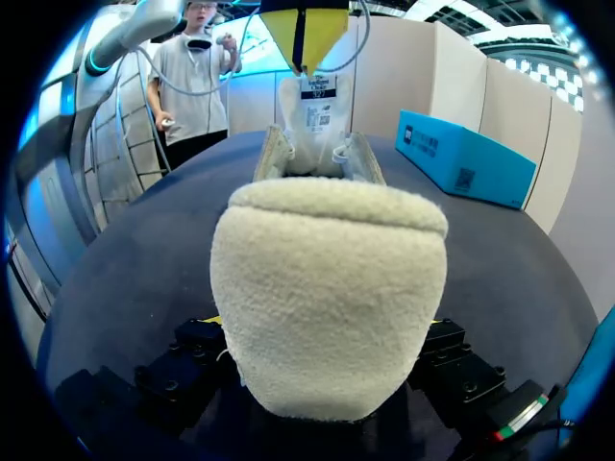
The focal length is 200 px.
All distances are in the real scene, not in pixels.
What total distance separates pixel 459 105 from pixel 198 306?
206.2 cm

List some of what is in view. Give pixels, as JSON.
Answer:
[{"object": "upright tongue", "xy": [309, 109]}]

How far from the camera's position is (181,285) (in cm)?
15.0

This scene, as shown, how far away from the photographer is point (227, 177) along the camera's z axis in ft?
1.144

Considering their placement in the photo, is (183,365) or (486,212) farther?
(486,212)

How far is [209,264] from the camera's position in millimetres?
175

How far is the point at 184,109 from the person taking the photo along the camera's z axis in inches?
27.09

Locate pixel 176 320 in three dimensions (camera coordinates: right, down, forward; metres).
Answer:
(-0.117, 0.068, 0.123)

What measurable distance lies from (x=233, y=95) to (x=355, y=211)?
1.978 meters

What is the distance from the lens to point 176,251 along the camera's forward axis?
0.185 meters

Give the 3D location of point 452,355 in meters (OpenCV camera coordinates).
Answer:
(0.051, 0.046, 0.056)

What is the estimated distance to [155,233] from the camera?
20.5 centimetres

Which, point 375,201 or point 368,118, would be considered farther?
point 368,118

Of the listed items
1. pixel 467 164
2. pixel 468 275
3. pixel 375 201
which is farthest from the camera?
pixel 467 164

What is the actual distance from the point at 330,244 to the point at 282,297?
0.67 inches

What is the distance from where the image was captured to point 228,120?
4.969ft

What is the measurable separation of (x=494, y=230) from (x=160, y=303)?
18.23 inches

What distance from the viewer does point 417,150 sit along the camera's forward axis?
1.485 feet
